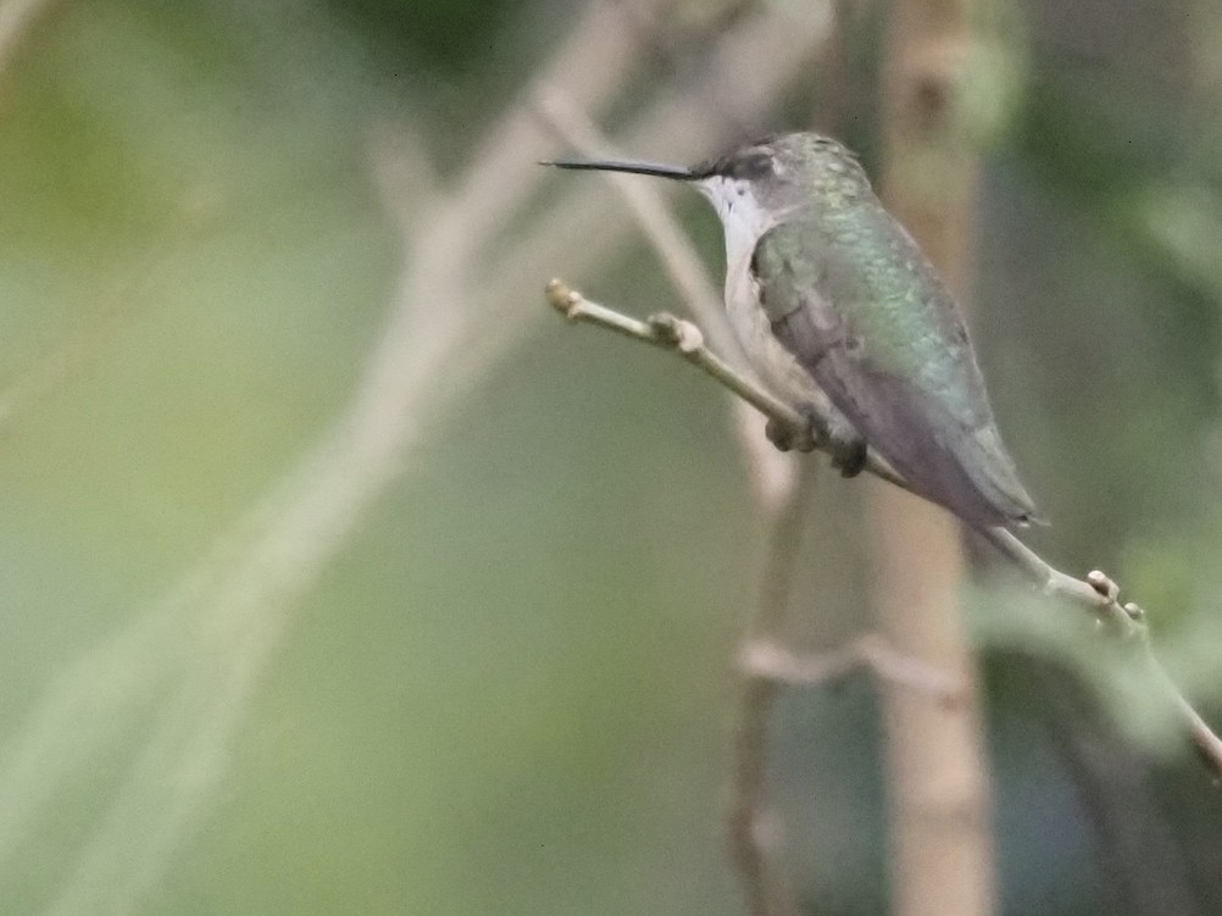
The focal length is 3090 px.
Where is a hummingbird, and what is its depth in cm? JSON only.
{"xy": [849, 321], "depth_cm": 34.4}
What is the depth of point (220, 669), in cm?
50.1
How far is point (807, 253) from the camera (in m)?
0.353
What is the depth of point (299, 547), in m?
0.507
